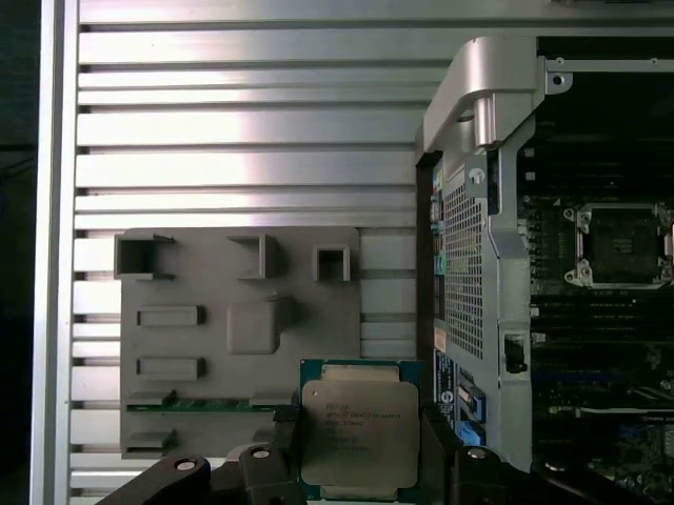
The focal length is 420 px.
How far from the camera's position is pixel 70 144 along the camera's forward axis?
1.293ft

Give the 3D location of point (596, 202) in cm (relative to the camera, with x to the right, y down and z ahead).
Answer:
(23.0, -4.8, 36.4)

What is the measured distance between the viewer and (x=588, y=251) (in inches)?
14.25

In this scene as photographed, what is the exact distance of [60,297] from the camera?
0.39 m

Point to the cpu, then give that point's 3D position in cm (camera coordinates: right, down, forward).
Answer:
(361,435), at (1.0, 6.4, 15.0)

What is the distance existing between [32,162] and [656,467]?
56.27 inches

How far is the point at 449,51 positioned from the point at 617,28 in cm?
16.3

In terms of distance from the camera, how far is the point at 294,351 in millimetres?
378

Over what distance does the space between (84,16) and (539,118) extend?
42.7cm

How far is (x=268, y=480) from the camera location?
0.10 meters

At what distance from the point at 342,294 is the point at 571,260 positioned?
203 mm

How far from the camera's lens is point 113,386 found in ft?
1.26

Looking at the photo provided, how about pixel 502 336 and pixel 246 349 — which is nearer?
pixel 502 336

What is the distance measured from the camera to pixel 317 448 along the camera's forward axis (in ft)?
0.49

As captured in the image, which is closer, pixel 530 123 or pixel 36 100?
pixel 530 123

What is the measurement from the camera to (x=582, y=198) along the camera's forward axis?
0.36 m

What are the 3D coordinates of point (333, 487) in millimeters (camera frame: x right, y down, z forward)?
(-1, 83, 150)

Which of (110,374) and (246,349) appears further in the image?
(110,374)
